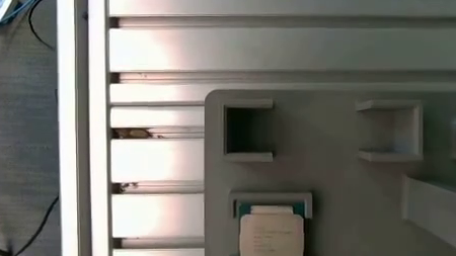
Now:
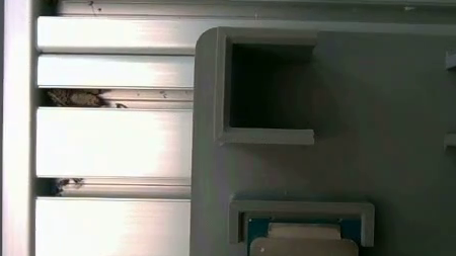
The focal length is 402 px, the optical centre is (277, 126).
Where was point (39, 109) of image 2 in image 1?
[112, 141]
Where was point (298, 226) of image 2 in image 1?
[268, 206]
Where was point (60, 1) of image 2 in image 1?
[122, 73]
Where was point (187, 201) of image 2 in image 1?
[202, 195]
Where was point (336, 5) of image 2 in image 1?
[290, 72]
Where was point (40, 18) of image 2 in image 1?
[111, 85]
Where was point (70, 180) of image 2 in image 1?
[130, 184]
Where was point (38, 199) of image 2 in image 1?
[112, 196]
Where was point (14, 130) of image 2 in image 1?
[96, 153]
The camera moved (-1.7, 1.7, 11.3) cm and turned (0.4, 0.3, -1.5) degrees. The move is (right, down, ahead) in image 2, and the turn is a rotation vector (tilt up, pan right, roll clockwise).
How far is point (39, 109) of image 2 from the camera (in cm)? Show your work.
In image 1: (112, 141)
Lens distortion: small
Corrected for the turn = (112, 141) rotated by (-0.4, -0.3, 1.5) degrees = (109, 139)
Shift in x = 109 − 39 = 70 px
Pixels from centre = 109 − 277 = -168 px
Depth = (focal length × move right − pixels from centre × move ahead) / shift = (402 × (-1.7) − (-168) × 11.3) / 70 = (-683.4 − (-1898.4)) / 70 = 1215 / 70 = 17.4 cm
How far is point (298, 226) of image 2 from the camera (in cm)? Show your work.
In image 1: (268, 206)
Lens distortion: small
Corrected for the turn = (268, 206) rotated by (-0.4, -0.3, 1.5) degrees = (264, 209)
Shift in x = 264 − 298 = -34 px
Pixels from centre = 264 − 277 = -13 px
Depth = (focal length × move right − pixels from centre × move ahead) / shift = (402 × (-1.7) − (-13) × 11.3) / (-34) = (-683.4 − (-146.9)) / (-34) = -536.5 / (-34) = 15.8 cm
